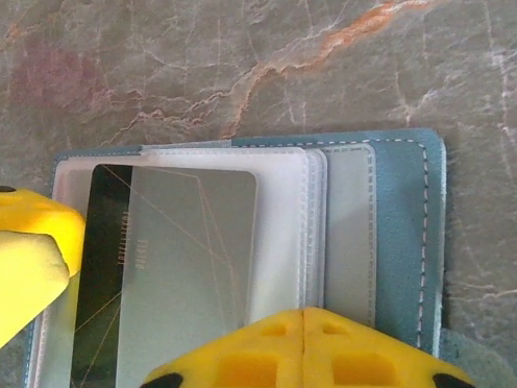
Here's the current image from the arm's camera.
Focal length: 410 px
Along the direction of approach, how far does the silver-and-black credit card at pixel (177, 252) lie ahead of the tips?
[A] 0.02 m [B] 0.04 m
A
need to line up on the silver-and-black credit card at pixel (177, 252), how much each way
[A] left 0.04 m, up 0.01 m [B] right 0.04 m, up 0.01 m
A
how much left or right till im lined up with the card holder at pixel (407, 232)
[A] right 0.02 m [B] left 0.02 m
A
